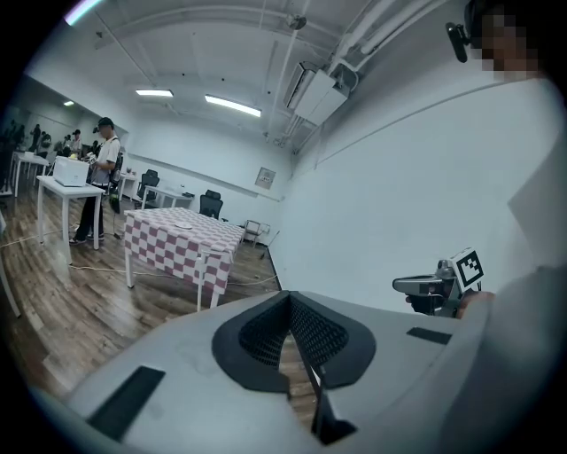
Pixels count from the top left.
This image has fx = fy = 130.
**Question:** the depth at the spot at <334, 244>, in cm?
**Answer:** 117.8

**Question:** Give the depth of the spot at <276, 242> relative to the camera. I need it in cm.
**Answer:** 304.5

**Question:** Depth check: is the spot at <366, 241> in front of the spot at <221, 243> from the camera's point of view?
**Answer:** Yep

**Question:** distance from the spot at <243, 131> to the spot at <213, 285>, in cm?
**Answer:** 406.4

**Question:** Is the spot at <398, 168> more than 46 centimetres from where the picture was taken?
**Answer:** Yep

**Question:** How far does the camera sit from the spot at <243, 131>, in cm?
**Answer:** 331.0

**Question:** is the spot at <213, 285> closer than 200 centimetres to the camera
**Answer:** Yep

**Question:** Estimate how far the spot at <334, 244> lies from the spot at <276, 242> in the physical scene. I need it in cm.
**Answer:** 199.0

